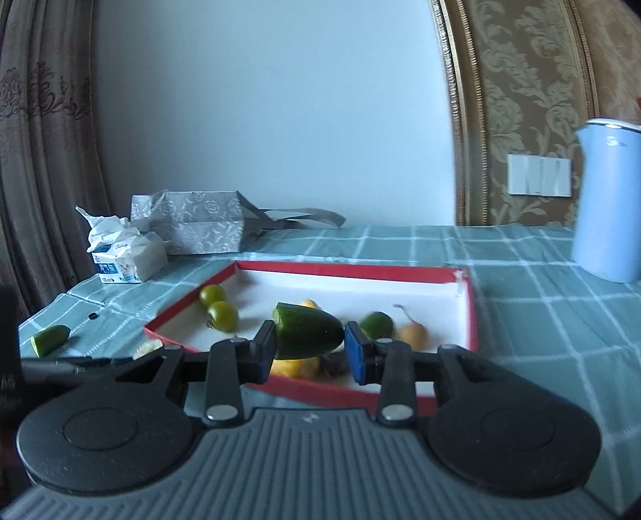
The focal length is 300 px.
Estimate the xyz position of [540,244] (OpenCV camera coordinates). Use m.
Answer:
(0.397, -0.019, 0.402)

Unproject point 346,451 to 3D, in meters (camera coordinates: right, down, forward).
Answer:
(0.007, 0.036, 0.046)

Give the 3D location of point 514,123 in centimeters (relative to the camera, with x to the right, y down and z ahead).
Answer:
(43.9, -28.4, 48.5)

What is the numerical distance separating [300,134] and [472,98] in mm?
433

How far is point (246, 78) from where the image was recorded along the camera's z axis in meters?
0.708

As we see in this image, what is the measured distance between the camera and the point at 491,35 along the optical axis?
42.1 centimetres

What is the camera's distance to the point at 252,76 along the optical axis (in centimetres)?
70.1

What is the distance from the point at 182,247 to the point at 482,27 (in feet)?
2.628

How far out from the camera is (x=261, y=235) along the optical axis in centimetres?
62.5

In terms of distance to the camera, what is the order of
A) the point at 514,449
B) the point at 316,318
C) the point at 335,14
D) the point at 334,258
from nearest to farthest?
the point at 514,449
the point at 316,318
the point at 334,258
the point at 335,14

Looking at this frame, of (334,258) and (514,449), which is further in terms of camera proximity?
(334,258)

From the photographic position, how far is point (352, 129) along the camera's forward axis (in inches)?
26.73

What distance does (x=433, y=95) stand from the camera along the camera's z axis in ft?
1.904

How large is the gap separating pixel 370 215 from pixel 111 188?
102.6cm

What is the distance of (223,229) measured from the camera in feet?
1.792

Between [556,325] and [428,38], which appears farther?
[428,38]

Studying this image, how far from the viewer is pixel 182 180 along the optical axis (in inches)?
35.22

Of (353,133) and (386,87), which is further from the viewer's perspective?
(353,133)

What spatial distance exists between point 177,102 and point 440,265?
885 millimetres

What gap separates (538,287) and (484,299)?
0.299 ft

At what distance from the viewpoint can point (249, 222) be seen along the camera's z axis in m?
0.571

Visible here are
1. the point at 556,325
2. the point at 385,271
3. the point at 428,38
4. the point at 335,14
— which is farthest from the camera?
the point at 335,14

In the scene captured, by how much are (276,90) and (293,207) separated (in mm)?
327
